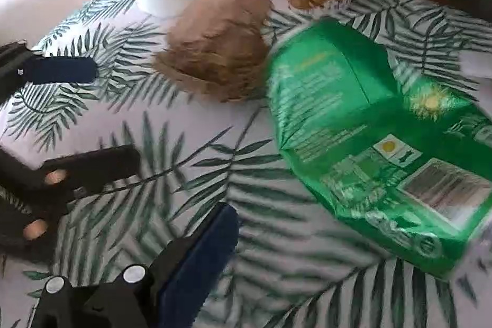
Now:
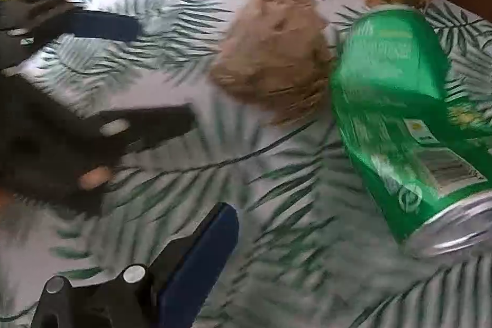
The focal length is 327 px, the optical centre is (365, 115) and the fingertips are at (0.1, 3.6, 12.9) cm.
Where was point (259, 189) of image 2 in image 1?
[179, 200]
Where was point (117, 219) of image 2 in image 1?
[70, 239]
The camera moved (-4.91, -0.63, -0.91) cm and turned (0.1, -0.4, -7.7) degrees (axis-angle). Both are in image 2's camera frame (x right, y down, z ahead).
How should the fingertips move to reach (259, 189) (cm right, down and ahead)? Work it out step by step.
In image 1: (179, 200)
Lens distortion: too large to triangulate
Estimated depth ≈ 16.0 cm
Right of the camera ≈ -5.5 cm
Down from the camera ≈ 3.8 cm
From the fingertips = (right, down, depth) − fingertips = (-5.5, 3.8, 16.0) − (0.1, 3.6, 12.9) = (-5.6, 0.2, 3.1) cm
If I closed now, would that point be between the fingertips? no
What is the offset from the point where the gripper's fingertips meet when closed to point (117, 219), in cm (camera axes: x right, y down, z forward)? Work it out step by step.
In image 1: (70, 239)
Lens distortion: too large to triangulate
Estimated depth ≈ 13.4 cm
Right of the camera ≈ -13.6 cm
Down from the camera ≈ 5.7 cm
From the fingertips = (right, down, depth) − fingertips = (-13.6, 5.7, 13.4) − (0.1, 3.6, 12.9) = (-13.7, 2.1, 0.5) cm
If I closed now, would that point be between the fingertips? no
